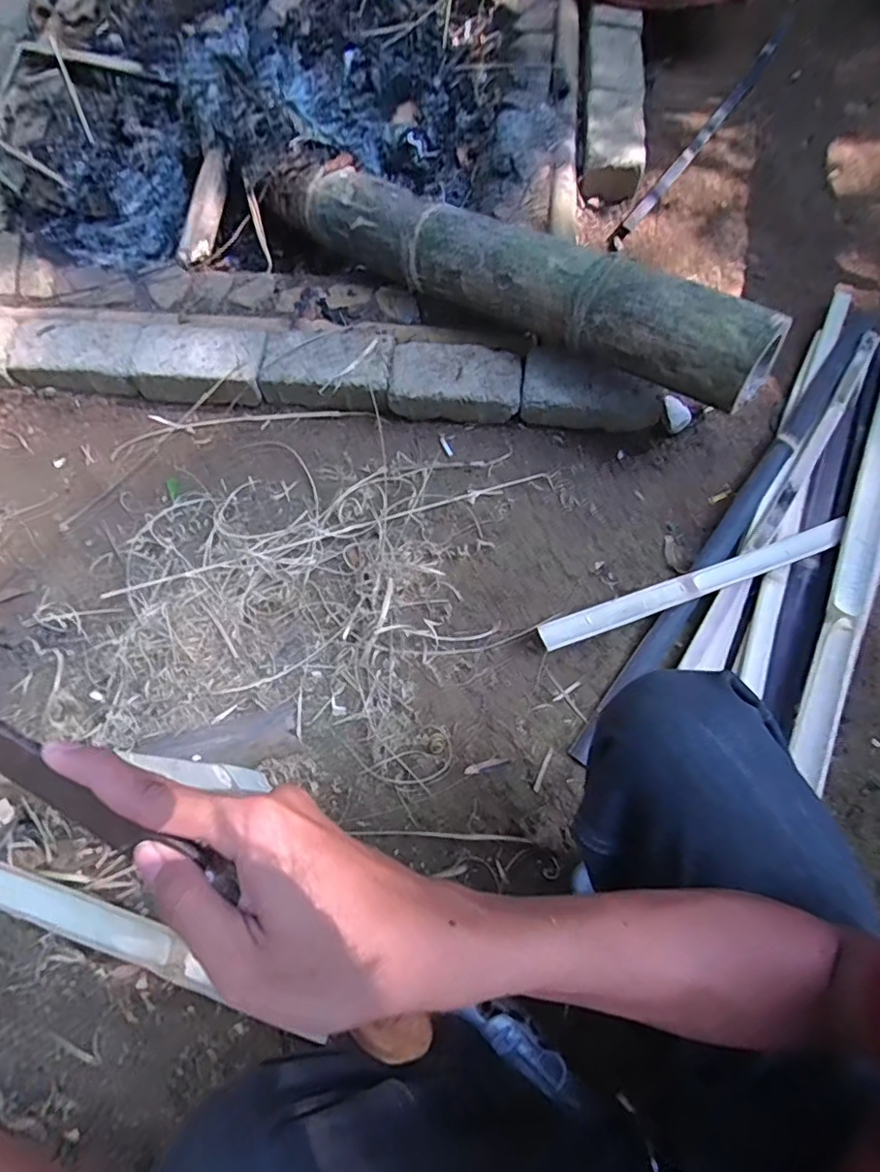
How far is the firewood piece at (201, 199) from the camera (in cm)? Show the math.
Opposite edges: (221, 145), (189, 266)
True size ≈ 23.3 cm
Size in the image = √((221 - 189)² + (266 - 145)²) = 125 px
Focal length ≈ 590 px
Depth = focal length × true size / size in the image = 590 × 23.3 / 125 = 110.0 cm
